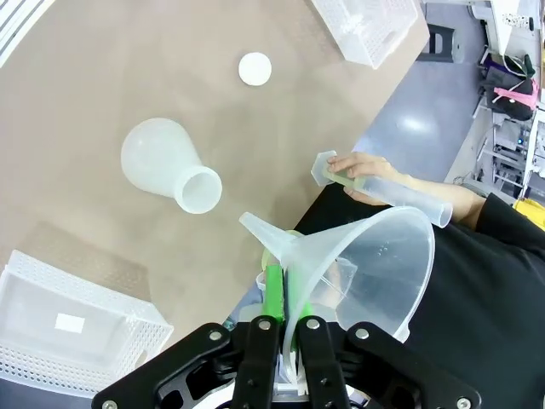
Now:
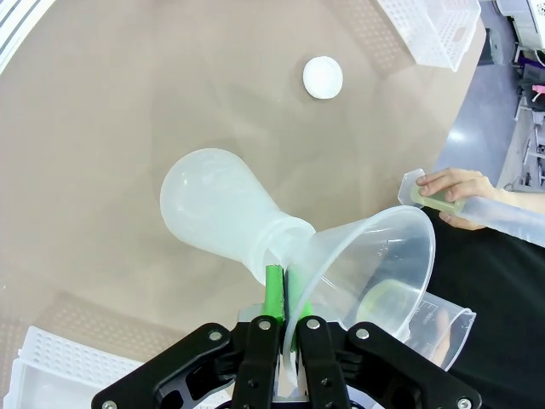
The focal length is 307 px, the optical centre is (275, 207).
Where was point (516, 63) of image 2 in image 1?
[482, 64]
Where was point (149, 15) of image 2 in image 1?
[125, 15]
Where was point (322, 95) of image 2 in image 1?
[253, 83]
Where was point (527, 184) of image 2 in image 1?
[479, 180]
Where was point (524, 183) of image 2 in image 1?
[475, 178]
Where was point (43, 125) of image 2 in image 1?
[41, 94]
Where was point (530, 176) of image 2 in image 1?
[483, 173]
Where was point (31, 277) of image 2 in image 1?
[19, 209]
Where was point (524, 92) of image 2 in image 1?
[486, 93]
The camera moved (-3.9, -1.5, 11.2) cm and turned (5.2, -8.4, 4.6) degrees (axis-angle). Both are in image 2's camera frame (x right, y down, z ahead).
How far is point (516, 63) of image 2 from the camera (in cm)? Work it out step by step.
Same point in image 1: (482, 64)
Lens distortion: too large to triangulate
Depth by eye ≈ 238.1 cm
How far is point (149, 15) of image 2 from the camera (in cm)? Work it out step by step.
Same point in image 1: (125, 15)
Lens distortion: too large to triangulate
Depth by eye ≈ 24.3 cm
